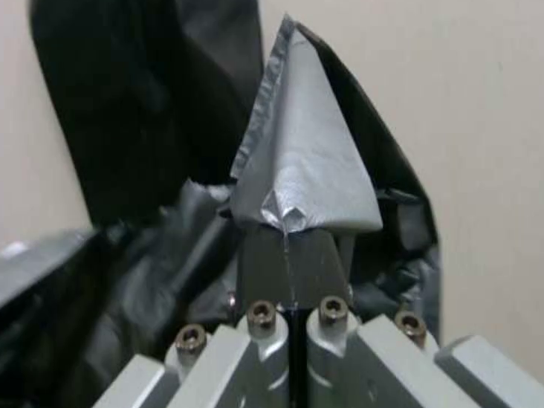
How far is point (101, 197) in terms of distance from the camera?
43.2 cm

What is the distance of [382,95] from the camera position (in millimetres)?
386

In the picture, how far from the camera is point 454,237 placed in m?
0.414

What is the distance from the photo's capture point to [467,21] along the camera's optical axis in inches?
14.24

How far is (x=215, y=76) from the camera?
364 mm

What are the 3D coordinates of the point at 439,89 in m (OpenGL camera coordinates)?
(0.172, 0.089, -0.379)

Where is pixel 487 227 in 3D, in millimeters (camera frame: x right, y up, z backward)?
(234, -19, -407)

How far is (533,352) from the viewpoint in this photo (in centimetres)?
43.7

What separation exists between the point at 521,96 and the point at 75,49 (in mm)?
469

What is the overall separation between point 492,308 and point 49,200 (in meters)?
0.559

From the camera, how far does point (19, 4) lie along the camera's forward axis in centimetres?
41.0

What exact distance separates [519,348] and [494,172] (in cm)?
16.6

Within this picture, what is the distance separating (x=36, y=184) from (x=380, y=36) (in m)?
0.449

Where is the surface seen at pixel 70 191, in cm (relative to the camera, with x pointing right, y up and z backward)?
(-26.6, 1.2, -46.2)

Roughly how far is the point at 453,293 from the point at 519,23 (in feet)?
0.734

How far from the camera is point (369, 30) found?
0.372 metres

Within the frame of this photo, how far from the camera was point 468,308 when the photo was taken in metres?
0.433

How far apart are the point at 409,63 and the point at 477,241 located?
16.8cm
